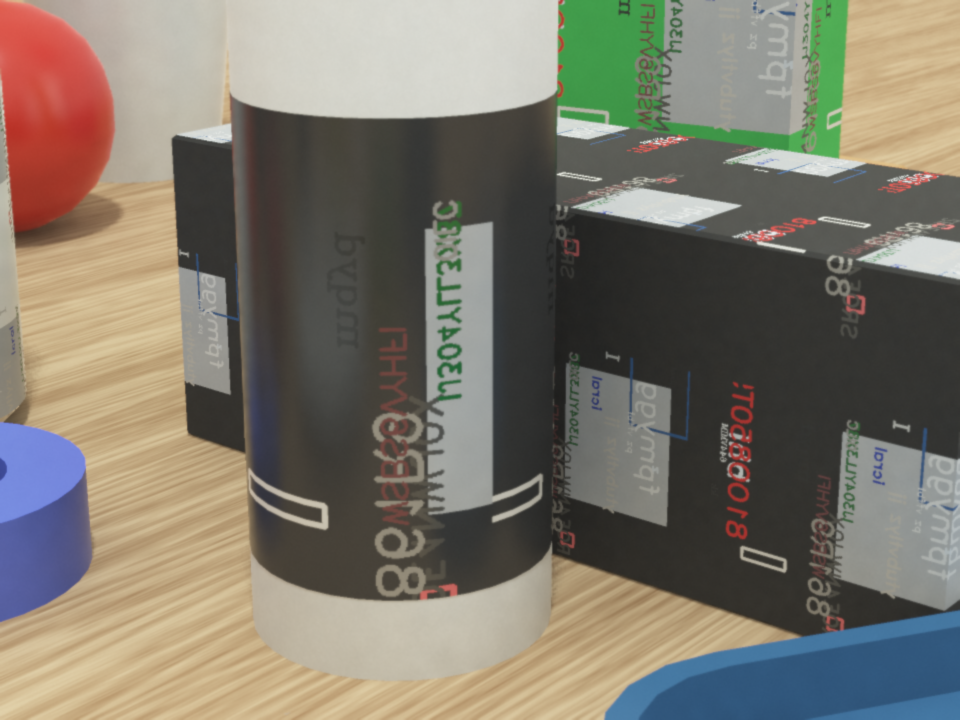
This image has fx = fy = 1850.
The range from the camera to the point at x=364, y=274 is 292 mm.
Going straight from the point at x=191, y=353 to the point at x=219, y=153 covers 49 mm.
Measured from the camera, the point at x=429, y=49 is 282 mm away.
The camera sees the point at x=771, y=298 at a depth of 316 mm.
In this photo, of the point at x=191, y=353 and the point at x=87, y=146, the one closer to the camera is the point at x=191, y=353.
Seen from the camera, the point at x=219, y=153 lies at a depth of 397 mm.
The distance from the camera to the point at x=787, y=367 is 318 mm.
